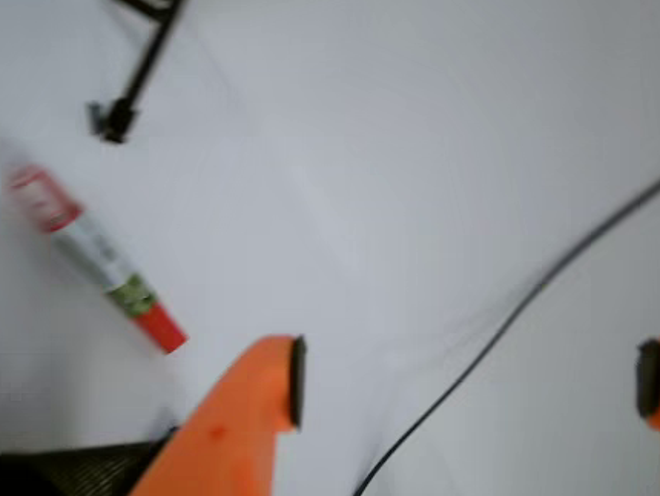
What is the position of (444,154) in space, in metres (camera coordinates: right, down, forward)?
(0.109, -0.090, 0.489)

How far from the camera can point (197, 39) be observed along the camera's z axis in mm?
407

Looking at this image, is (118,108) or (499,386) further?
(499,386)

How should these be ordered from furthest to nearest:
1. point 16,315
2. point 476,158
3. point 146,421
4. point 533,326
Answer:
point 533,326 > point 476,158 > point 146,421 > point 16,315

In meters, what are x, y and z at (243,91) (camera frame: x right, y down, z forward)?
(-0.074, -0.134, 0.447)

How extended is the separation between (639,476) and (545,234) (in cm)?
45.2

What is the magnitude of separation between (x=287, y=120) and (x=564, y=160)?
262 mm

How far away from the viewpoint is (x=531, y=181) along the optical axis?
1.614ft

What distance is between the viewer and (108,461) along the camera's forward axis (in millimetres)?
168

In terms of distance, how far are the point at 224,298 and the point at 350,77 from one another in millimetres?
225

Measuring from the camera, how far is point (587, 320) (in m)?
0.58

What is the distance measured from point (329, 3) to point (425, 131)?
0.460 ft

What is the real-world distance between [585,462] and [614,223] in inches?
16.12

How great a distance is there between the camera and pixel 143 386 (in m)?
0.29

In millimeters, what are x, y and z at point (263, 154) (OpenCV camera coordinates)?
(-58, -82, 453)

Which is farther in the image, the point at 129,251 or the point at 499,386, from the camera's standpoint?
the point at 499,386

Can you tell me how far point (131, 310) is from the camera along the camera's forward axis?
289 millimetres

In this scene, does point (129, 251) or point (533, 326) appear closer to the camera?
point (129, 251)

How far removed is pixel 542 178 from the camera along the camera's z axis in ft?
1.60

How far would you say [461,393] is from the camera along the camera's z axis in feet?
2.26

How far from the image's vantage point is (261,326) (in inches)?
15.83

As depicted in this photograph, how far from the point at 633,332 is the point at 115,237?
55.5 cm

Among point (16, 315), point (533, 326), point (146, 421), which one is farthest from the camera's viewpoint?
point (533, 326)
